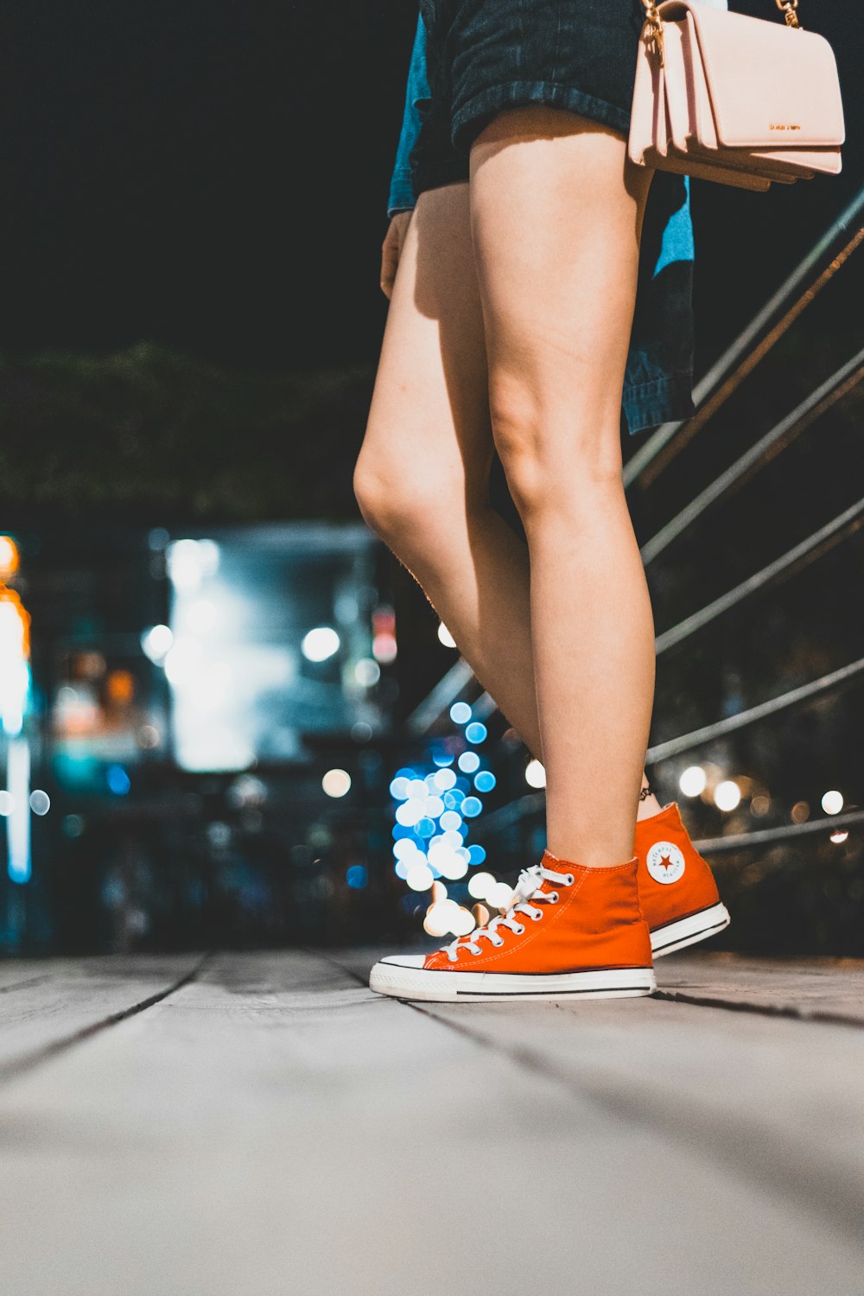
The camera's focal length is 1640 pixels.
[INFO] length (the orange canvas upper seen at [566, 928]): 0.2 meters
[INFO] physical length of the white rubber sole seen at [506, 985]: 0.3 meters
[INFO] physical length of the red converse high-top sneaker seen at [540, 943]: 0.3 meters
